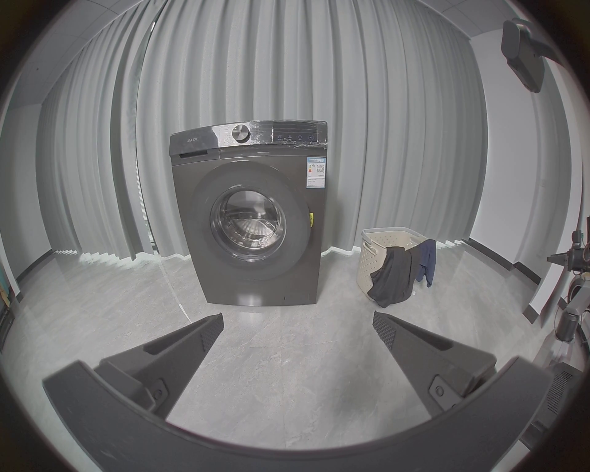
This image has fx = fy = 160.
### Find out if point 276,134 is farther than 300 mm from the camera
yes

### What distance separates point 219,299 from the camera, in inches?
29.5 in

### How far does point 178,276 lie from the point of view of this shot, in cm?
97.8 cm

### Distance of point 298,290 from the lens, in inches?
29.2 in

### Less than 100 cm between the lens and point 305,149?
yes

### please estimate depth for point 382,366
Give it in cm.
47.1 cm

